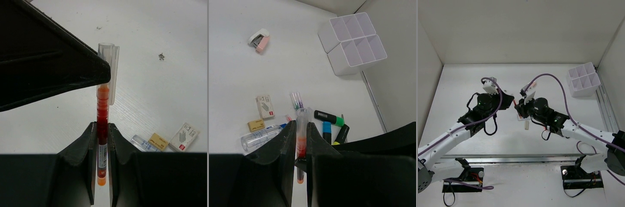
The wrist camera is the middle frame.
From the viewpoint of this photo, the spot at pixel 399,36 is 27.5 in away.
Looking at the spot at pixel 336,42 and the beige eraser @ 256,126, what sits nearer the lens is the beige eraser @ 256,126.
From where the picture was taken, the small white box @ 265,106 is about 15.3 in away.
